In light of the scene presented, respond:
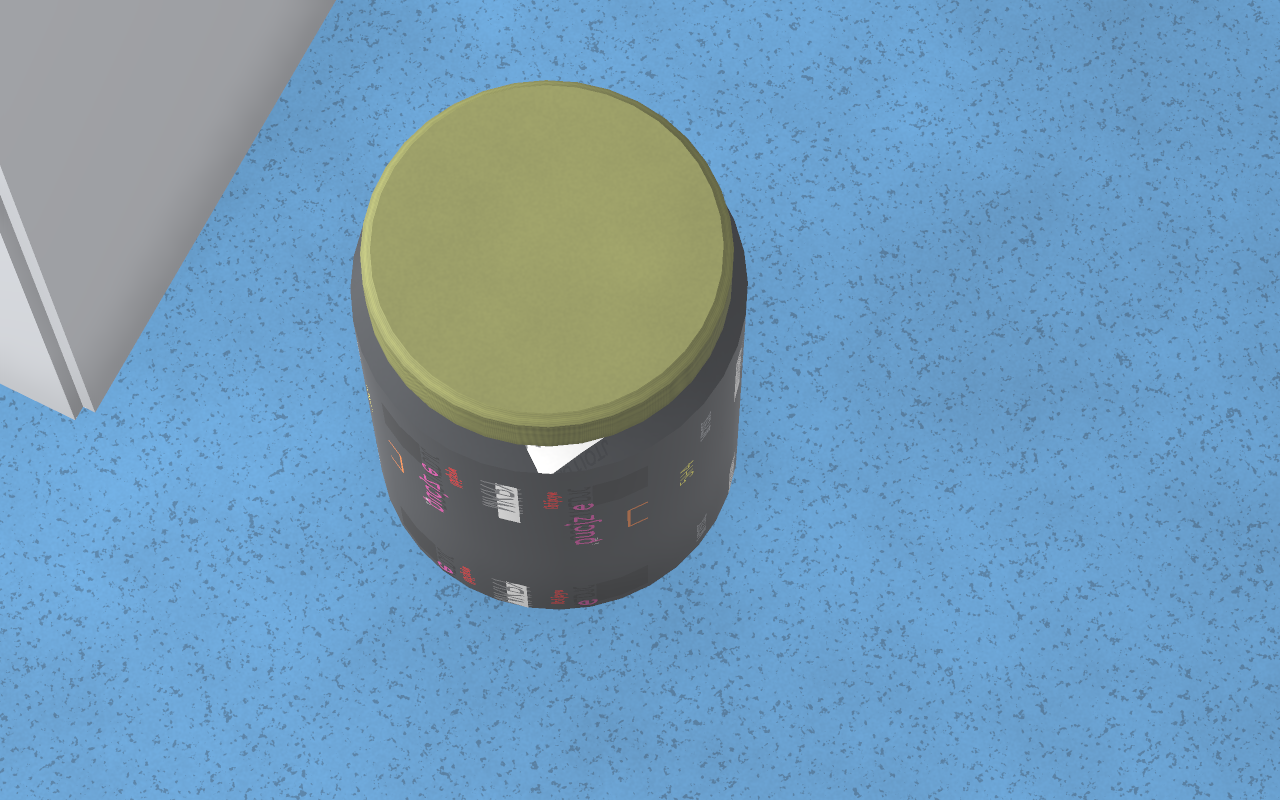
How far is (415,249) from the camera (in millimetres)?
763

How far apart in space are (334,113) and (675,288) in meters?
0.164

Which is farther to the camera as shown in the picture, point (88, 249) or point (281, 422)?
point (281, 422)

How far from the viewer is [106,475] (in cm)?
87.0

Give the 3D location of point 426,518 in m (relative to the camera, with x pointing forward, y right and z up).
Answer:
(0.829, -0.044, -0.024)

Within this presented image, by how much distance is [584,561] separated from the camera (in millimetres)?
823

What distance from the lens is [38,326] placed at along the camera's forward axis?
0.821 meters

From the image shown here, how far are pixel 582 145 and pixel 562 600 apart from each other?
11.9cm

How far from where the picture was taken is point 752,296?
884mm

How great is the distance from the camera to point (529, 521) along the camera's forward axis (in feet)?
2.616

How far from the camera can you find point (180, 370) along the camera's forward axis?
0.878 meters

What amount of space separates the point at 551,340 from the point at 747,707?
0.129 m

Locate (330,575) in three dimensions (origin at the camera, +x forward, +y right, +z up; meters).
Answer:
(0.862, -0.066, -0.038)

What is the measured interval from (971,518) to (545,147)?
0.496 feet

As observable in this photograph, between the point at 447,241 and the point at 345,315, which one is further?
the point at 345,315

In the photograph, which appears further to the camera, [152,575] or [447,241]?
[152,575]

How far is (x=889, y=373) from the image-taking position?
877 millimetres
